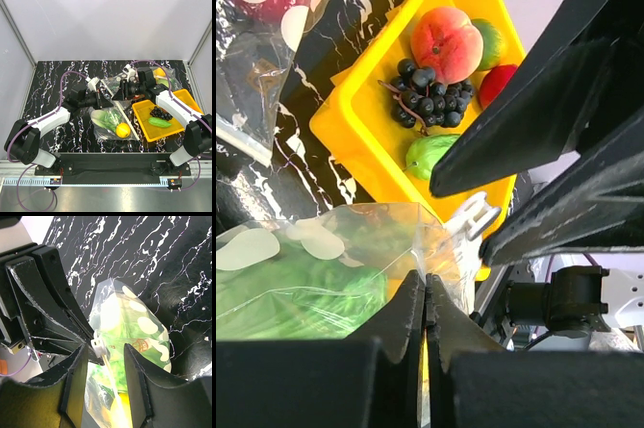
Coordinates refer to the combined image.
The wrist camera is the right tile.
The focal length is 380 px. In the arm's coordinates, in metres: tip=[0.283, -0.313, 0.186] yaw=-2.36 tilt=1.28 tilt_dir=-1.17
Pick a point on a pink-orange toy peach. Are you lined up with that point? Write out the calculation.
Pink-orange toy peach: at (447, 42)
Going straight down, the gripper lands at: (224, 295)
Error right in the image ~ 0.165 m
Error up in the image ~ 0.279 m
Image right, in the arm's axes = (cos(yaw), sin(yaw)) = (cos(-2.36), sin(-2.36)) = (-0.710, -0.704)
Image up, in the arm's axes = (-sin(yaw), cos(yaw)) = (0.704, -0.710)
Move = error right * image right + error up * image up = 0.165 * (-0.710, -0.704) + 0.279 * (0.704, -0.710) = (0.079, -0.314) m
Target = tip + move = (0.283, -0.313) + (0.079, -0.314) = (0.362, -0.627) m
Length of the move = sqrt(0.079**2 + (-0.314)**2) = 0.324 m
Lined up (within 0.02 m)? 0.324 >= 0.02, so no
